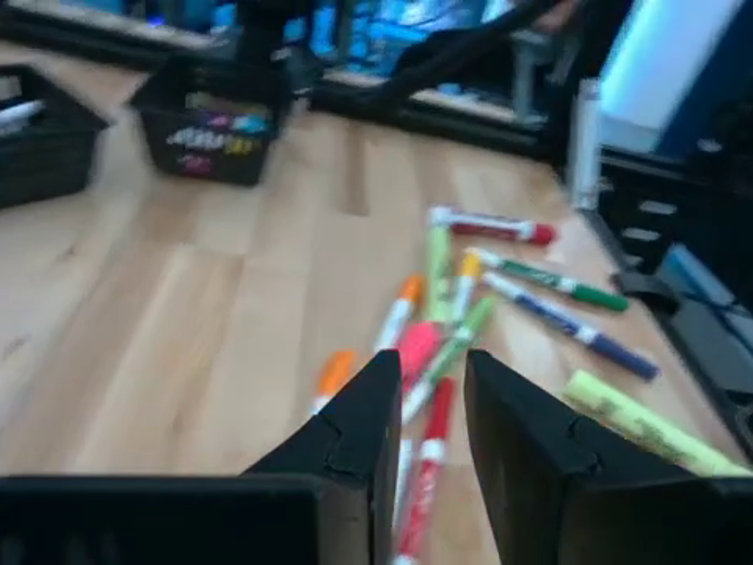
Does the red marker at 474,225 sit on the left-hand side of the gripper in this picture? No
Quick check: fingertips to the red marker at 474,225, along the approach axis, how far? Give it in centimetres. About 32.8 cm along the axis.
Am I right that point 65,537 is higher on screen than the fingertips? No.
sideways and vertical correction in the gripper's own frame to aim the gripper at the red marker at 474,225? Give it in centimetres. It's 6.1 cm right and 4.3 cm down.
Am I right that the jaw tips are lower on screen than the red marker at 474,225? Yes.
